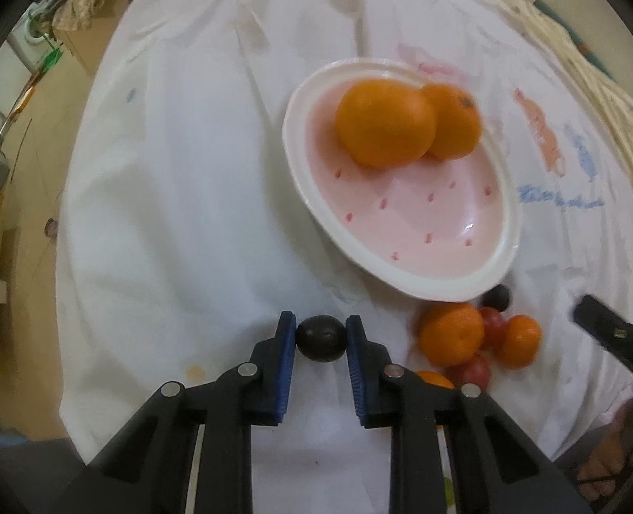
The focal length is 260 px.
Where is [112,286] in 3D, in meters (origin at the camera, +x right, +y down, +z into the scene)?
(-0.106, 0.015, 0.101)

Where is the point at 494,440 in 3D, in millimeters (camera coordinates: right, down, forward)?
(50, 52, 45)

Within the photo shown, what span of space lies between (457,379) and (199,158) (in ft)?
0.692

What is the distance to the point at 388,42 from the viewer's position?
7.63 inches

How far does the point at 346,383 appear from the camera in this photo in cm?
13.2

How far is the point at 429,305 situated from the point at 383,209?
0.070 m

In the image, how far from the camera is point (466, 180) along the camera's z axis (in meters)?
0.183

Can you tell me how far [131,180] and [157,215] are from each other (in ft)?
0.093

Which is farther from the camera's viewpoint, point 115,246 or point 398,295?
point 398,295

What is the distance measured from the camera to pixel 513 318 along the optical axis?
0.152 metres

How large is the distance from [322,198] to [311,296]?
0.053 m

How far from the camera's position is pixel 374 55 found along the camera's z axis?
178mm

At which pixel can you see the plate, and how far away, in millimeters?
[401,278], 132 millimeters

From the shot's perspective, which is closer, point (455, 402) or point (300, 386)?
point (455, 402)

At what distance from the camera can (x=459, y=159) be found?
185 millimetres

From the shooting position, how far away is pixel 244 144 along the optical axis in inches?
5.52

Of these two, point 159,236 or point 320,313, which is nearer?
point 159,236

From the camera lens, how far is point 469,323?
13.1cm
